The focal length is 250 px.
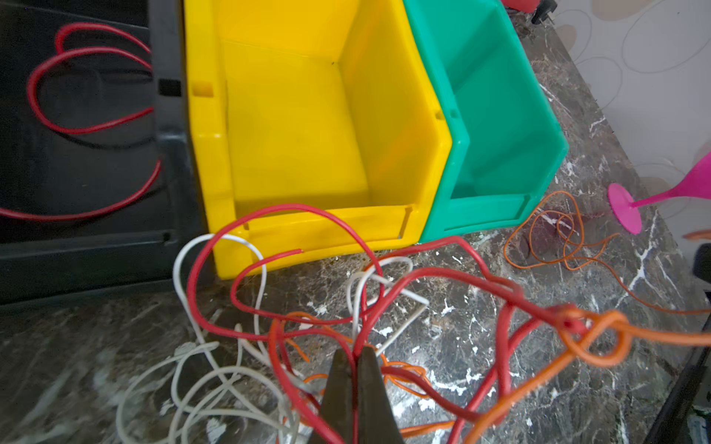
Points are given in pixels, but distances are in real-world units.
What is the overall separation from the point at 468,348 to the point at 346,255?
4.68 inches

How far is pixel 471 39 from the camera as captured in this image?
235 mm

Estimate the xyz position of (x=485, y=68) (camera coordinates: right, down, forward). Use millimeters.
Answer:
(122, -132, 229)

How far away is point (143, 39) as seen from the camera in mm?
163

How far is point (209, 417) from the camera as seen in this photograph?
0.406 ft

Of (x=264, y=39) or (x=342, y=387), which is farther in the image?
(x=264, y=39)

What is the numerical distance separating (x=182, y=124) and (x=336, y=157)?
0.12 m

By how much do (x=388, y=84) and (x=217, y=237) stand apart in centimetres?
13.7

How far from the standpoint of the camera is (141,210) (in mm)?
136

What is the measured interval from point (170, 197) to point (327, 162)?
0.12 meters

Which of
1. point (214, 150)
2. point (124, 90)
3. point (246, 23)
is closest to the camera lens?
point (214, 150)

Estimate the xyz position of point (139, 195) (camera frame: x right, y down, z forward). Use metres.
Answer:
(-0.115, -0.013, 0.134)

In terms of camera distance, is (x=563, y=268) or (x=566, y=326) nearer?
(x=566, y=326)

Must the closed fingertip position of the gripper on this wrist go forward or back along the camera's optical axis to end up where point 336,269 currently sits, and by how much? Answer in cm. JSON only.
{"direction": "forward", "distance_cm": 7.6}

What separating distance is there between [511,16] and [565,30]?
0.22 meters

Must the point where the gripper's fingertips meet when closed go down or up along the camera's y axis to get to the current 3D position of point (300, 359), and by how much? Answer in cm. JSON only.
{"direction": "down", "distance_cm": 2.6}

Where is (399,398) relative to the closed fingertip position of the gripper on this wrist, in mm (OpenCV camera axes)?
(31, 58, 67)

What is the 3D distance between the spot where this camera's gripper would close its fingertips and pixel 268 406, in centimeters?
7.4

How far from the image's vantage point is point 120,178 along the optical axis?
13.7 centimetres

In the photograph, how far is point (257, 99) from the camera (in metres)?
0.18

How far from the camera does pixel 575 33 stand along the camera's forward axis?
51.1 centimetres

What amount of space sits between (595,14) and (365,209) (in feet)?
2.24

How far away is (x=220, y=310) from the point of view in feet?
0.46

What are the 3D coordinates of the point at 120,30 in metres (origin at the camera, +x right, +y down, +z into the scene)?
(-0.141, -0.109, 0.150)

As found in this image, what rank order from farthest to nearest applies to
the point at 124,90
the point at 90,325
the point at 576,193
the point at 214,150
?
the point at 576,193, the point at 124,90, the point at 90,325, the point at 214,150

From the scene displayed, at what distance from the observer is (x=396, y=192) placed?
6.57 inches

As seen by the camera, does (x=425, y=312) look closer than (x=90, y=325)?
No
